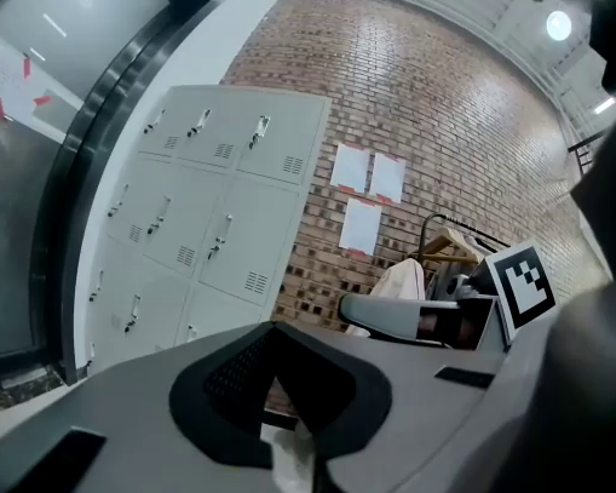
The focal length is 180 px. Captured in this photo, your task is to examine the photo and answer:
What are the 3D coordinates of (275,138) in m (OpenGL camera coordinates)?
(-0.119, 0.427, -0.639)

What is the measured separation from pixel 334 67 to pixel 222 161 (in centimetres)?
143.1

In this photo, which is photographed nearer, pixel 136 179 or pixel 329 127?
pixel 136 179

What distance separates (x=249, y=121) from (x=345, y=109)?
85.8cm

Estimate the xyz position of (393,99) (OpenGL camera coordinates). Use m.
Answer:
(0.741, 1.140, -1.164)

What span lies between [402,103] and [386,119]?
27.7cm

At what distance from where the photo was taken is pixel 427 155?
115.6cm

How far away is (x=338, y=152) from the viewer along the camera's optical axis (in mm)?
1097

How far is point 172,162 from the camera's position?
59.9cm

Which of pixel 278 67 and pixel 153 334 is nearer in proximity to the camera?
pixel 153 334

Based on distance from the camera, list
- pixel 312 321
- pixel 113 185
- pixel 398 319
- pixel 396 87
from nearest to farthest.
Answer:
pixel 398 319, pixel 113 185, pixel 312 321, pixel 396 87

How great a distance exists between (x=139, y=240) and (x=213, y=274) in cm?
38.3

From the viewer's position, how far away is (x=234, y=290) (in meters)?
0.603

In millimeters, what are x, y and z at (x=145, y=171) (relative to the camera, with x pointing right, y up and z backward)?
(-729, 333, -585)

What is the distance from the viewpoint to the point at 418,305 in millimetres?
135

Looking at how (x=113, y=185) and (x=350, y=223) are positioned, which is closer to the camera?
(x=113, y=185)

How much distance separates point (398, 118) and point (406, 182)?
0.542 m

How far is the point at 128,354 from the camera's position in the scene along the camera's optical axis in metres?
0.538

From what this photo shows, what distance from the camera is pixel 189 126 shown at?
24.07 inches

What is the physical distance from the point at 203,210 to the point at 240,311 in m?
0.402

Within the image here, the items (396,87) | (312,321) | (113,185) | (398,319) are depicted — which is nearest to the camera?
(398,319)

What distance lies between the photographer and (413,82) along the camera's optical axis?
1202mm

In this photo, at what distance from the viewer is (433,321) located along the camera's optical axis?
0.132 metres
